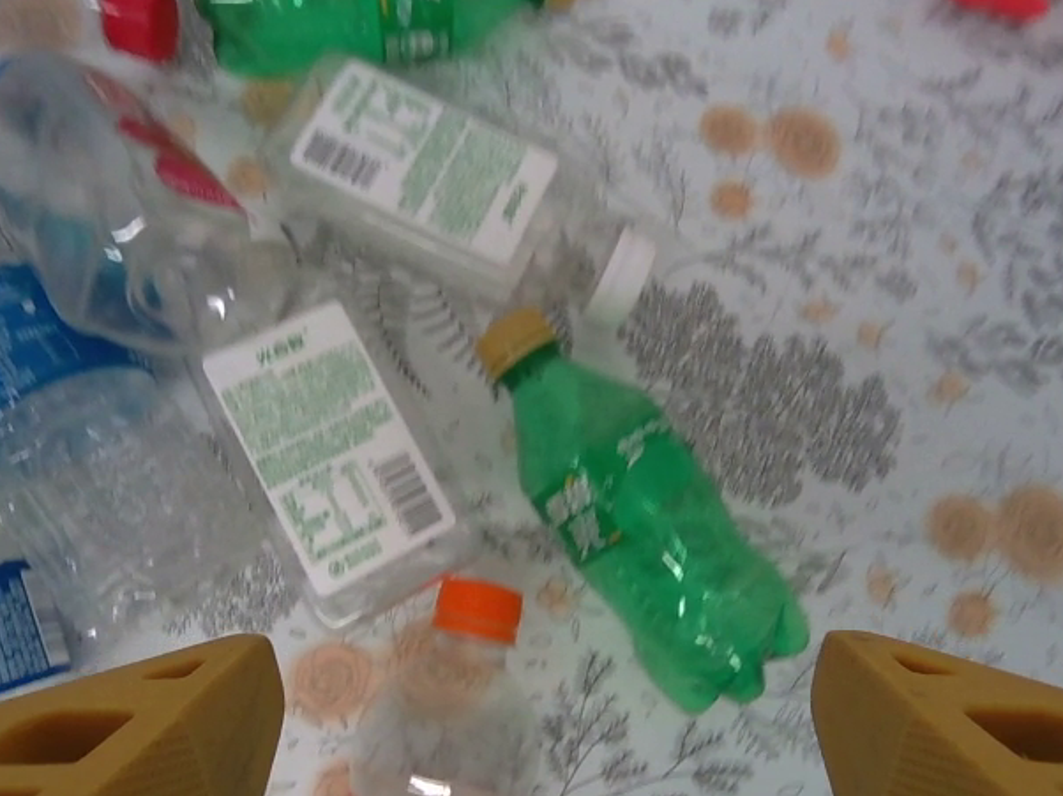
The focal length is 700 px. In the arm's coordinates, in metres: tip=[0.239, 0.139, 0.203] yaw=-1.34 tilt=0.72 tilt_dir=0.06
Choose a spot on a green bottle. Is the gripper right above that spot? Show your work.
Green bottle: at (622, 489)
Where the gripper would land: (487, 625)
Gap right in the image ≈ 0.044 m
Gap up in the image ≈ 0.044 m
Image right, in the arm's axes = (cos(yaw), sin(yaw)) = (cos(-1.34), sin(-1.34)) = (0.229, -0.973)
Image up, in the arm's axes = (-sin(yaw), cos(yaw)) = (0.973, 0.229)
Move = gap right × image right + gap up × image up = 0.044 × (0.229, -0.973) + 0.044 × (0.973, 0.229) = (0.053, -0.033) m
Goal = tip + move = (0.239, 0.139) + (0.053, -0.033) = (0.292, 0.106) m
Length of the move = √(0.053² + (-0.033)²) = 0.062 m
Lined up (within 0.02 m)? 0.062 ≥ 0.02, so no
